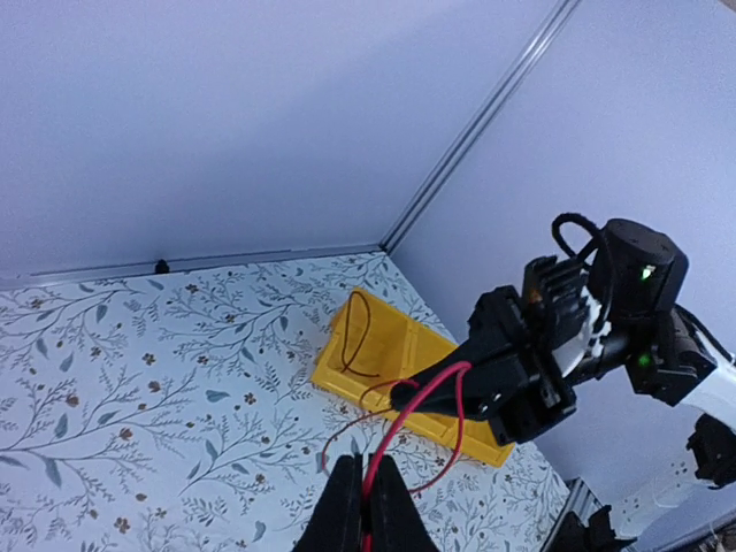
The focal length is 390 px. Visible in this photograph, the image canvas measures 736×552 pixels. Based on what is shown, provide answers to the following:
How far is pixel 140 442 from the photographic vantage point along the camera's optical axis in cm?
36.1

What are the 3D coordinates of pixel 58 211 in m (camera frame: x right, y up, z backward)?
(-0.390, 0.076, -0.390)

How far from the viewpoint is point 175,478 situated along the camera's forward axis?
35.4cm

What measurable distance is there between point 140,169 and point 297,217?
0.323m

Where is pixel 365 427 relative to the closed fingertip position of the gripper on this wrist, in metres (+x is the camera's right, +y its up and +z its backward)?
(0.000, -0.179, -0.453)

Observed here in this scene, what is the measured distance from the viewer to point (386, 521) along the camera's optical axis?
0.205ft

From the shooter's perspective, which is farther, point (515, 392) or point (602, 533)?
point (602, 533)

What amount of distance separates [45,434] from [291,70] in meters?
0.526

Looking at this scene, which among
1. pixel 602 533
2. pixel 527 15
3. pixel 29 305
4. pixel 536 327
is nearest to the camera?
pixel 536 327

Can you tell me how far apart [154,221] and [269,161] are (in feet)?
0.638

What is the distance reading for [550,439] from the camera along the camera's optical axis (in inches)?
29.58

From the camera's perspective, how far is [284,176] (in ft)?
1.999

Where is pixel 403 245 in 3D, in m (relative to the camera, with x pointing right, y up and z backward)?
(0.095, 0.062, -0.968)

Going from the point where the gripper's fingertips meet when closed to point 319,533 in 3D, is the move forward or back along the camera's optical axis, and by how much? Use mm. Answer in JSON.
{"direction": "back", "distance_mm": 34}

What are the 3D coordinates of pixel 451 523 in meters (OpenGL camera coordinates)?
(0.128, -0.373, -0.486)

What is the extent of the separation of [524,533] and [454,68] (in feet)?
2.709

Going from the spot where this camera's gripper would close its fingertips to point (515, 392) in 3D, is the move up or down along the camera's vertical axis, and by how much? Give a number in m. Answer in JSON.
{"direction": "down", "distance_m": 0.021}

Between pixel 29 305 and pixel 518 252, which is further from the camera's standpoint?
pixel 518 252

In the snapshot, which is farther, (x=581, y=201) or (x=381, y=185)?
(x=381, y=185)

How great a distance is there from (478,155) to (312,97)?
1.455 feet

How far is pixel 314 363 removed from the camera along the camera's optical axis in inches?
23.02

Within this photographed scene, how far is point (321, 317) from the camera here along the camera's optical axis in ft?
2.180

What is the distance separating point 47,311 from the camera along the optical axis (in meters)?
0.389

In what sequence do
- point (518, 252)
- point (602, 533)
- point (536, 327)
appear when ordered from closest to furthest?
point (536, 327)
point (602, 533)
point (518, 252)

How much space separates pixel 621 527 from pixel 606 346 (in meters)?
0.423

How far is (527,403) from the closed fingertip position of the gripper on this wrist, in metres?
0.177

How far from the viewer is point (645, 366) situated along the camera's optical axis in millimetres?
245
